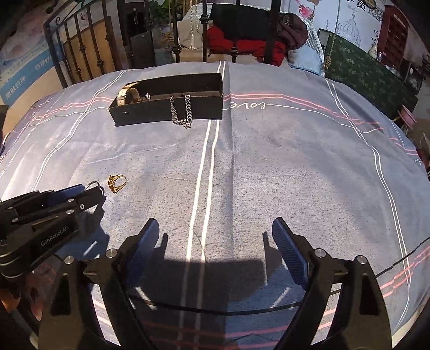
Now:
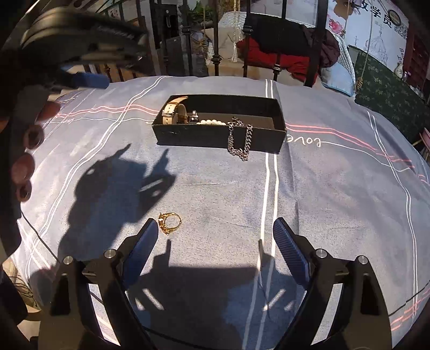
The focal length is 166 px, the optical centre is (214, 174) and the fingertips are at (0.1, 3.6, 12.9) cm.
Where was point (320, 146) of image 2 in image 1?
[264, 109]
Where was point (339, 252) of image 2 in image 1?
[286, 201]
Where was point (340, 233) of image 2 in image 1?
[283, 181]
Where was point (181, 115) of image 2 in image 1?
[135, 98]
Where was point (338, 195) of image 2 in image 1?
[282, 149]
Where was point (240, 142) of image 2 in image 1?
[182, 112]
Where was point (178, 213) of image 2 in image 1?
[125, 175]
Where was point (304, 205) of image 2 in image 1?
[242, 157]
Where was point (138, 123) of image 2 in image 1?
[100, 111]
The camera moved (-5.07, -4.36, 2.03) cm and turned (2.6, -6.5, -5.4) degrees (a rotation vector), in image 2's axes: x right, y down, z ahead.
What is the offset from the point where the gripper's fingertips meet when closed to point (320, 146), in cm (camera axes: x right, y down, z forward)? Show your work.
Match in image 1: (264, 109)
Lens distortion: too large to triangulate
Depth: about 22.8 cm
Right of the camera: about 17.3 cm
Down from the camera: about -4.5 cm
From the fingertips = (right, down, depth) - fingertips = (17.3, -4.5, 22.8) - (0.1, 3.6, 12.9) = (17.2, -8.1, 9.9) cm
Between the fingers? no
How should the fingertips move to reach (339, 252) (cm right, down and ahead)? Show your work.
Match in image 1: (286, 201)
Lens distortion: too large to triangulate
Depth: about 12.7 cm
Right of the camera: about 13.8 cm
Down from the camera: about 8.6 cm
From the fingertips = (right, down, depth) - fingertips = (13.8, 8.6, 12.7) - (0.1, 3.6, 12.9) = (13.7, 5.0, -0.2) cm
Between the fingers? no
